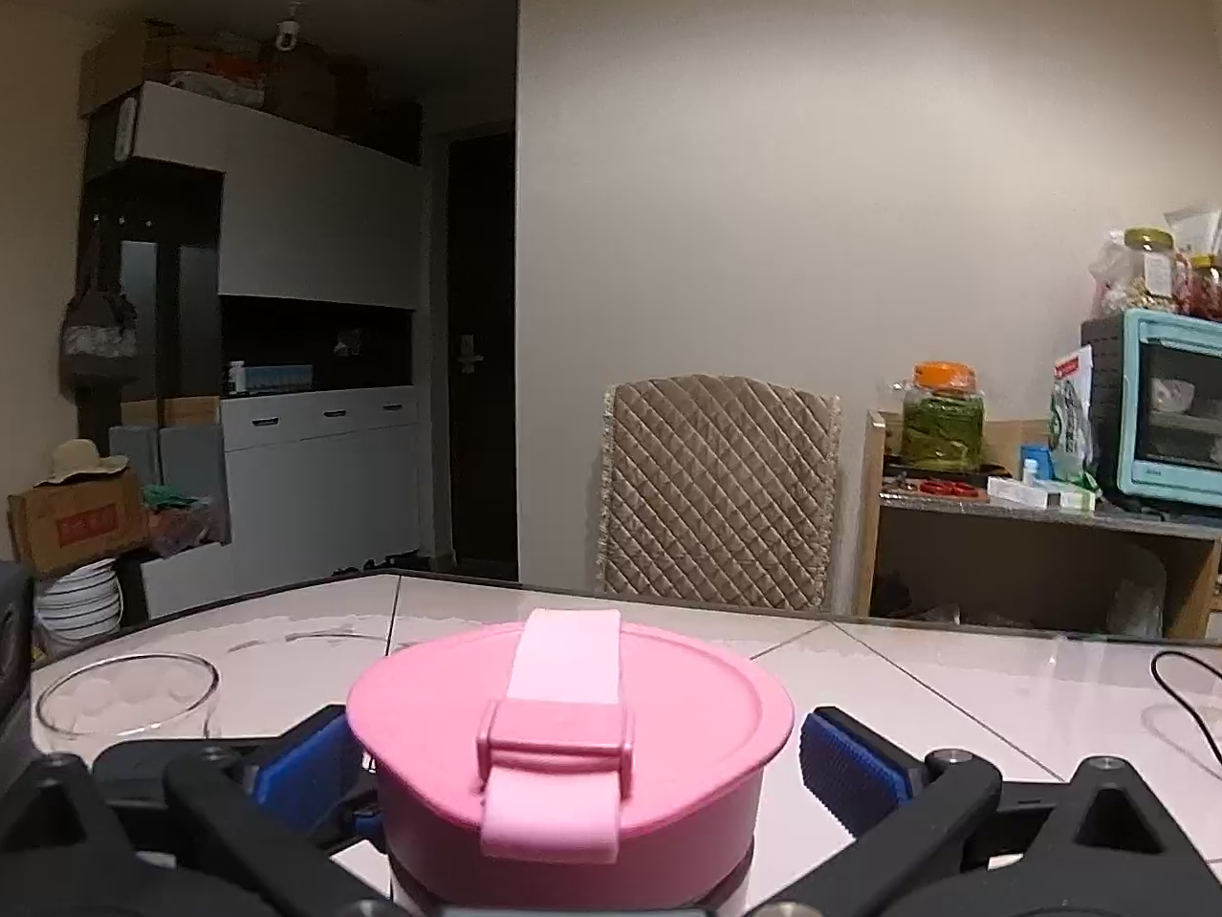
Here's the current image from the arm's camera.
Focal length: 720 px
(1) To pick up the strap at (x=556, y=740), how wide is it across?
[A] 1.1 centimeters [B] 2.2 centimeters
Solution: B
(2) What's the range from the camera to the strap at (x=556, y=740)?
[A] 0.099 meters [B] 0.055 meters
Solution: A
